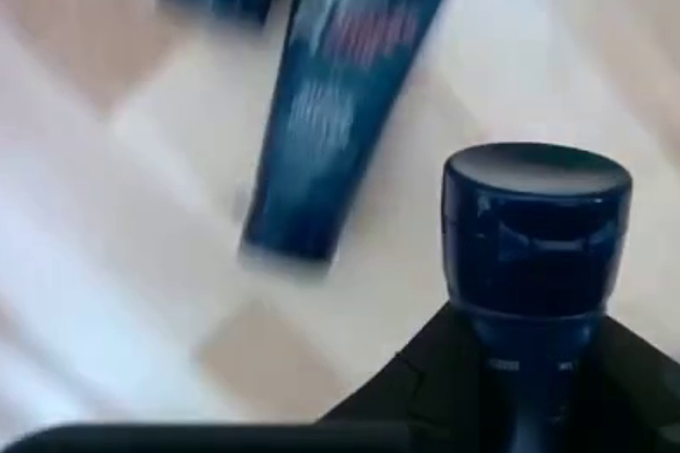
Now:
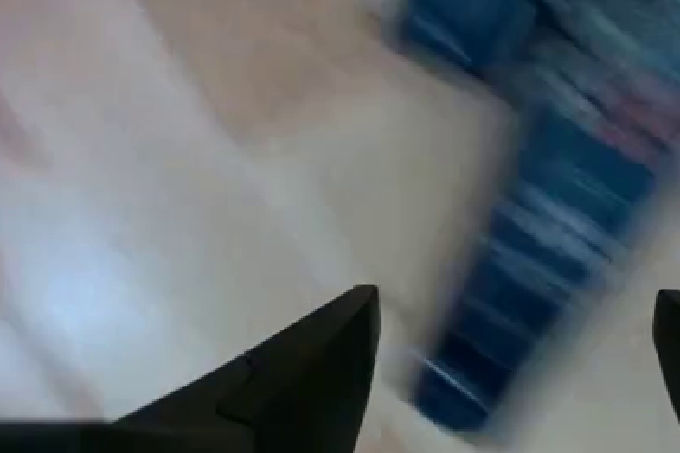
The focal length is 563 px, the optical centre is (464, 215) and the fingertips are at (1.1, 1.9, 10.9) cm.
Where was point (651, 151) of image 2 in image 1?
[387, 49]
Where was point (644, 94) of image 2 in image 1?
[371, 12]
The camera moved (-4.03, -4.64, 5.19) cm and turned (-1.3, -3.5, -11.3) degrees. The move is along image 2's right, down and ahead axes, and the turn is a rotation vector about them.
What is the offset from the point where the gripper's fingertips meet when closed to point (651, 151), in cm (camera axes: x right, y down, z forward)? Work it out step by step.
Same point in image 1: (387, 49)
Lens distortion: small
Corrected for the turn = (387, 49) rotated by (1.3, 3.5, 11.3) degrees = (456, 27)
Disparity in x = 456 - 651 = -195 px
Pixels from centre = 456 - 464 = -8 px
Depth = (focal length * move right - pixels from centre * move ahead) / disparity = (563 * (-4.03) - (-8) * 5.19) / (-195) = (-2268.89 - (-41.52)) / (-195) = -2227.37 / (-195) = 11.4 cm
Right of the camera = (x - centre x) * depth / focal length = (651 - 464) * 11.4 / 563 = 3.8 cm
Down from the camera = (y - centre y) * depth / focal length = (151 - 215) * 11.4 / 563 = -1.3 cm
Offset = (right, down, depth) - fingertips = (3.8, -1.3, 11.4) - (1.1, 1.9, 10.9) = (2.7, -3.2, 0.5) cm
If I closed now, would that point be between the fingertips? no
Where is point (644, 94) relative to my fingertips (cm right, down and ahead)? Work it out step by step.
Same point in image 1: (371, 12)
Lens distortion: small
Corrected for the turn = (371, 12) rotated by (1.3, 3.5, 11.3) degrees = (448, -12)
Disparity in x = 448 - 644 = -196 px
Pixels from centre = 448 - 464 = -16 px
Depth = (focal length * move right - pixels from centre * move ahead) / disparity = (563 * (-4.03) - (-16) * 5.19) / (-196) = (-2268.89 - (-83.04)) / (-196) = -2185.85 / (-196) = 11.2 cm
Right of the camera = (x - centre x) * depth / focal length = (644 - 464) * 11.2 / 563 = 3.6 cm
Down from the camera = (y - centre y) * depth / focal length = (94 - 215) * 11.2 / 563 = -2.4 cm
Offset = (right, down, depth) - fingertips = (3.6, -2.4, 11.2) - (1.1, 1.9, 10.9) = (2.5, -4.3, 0.3) cm
If I closed now, would that point be between the fingertips? no
